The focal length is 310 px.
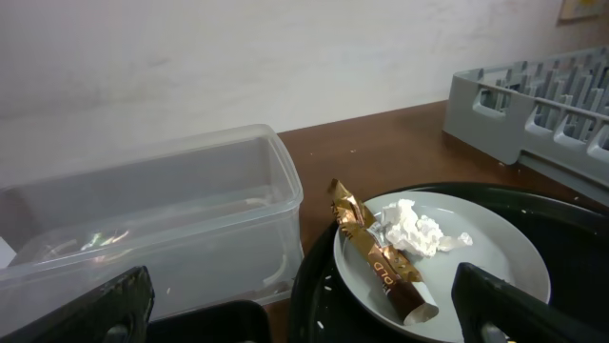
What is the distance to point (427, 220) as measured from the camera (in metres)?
0.31

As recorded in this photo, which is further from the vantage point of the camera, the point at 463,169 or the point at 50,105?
the point at 50,105

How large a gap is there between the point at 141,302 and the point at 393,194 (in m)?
0.32

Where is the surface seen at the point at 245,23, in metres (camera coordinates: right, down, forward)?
(-0.103, -0.260, 0.537)

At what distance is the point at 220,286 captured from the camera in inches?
10.71

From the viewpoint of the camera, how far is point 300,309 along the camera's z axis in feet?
0.86

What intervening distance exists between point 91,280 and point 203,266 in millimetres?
79

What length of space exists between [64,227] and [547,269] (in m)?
0.55

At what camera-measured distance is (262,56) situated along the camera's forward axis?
0.57 m

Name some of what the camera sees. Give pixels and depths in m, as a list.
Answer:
- plate (494, 262): 0.302 m
- tissue (412, 229): 0.298 m
- gold foil wrapper (377, 256): 0.294 m

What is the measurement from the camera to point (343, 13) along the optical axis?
1.886 ft

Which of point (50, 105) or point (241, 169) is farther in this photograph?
point (50, 105)

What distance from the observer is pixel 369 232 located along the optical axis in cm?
31.5

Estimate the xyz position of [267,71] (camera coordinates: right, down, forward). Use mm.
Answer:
(-70, -190, 584)

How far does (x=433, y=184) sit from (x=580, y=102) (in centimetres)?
40.9

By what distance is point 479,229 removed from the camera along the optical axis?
33.6 cm

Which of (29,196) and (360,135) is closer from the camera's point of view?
(29,196)

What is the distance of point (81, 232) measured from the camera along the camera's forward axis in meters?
0.39
